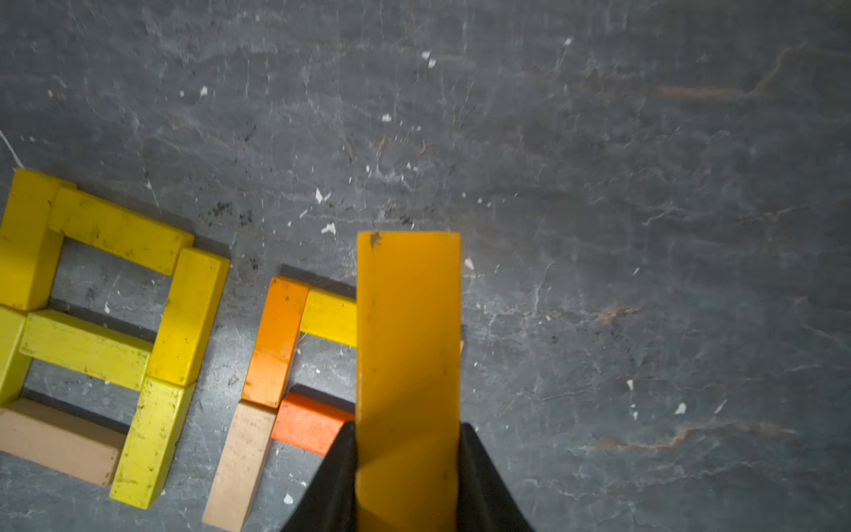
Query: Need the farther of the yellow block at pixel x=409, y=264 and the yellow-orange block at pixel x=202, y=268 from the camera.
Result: yellow-orange block
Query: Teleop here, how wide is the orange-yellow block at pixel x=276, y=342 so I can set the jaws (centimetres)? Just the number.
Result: 2.8
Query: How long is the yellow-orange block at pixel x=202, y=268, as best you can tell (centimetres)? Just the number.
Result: 9.1
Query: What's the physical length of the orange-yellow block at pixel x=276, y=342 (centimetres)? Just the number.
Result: 8.8
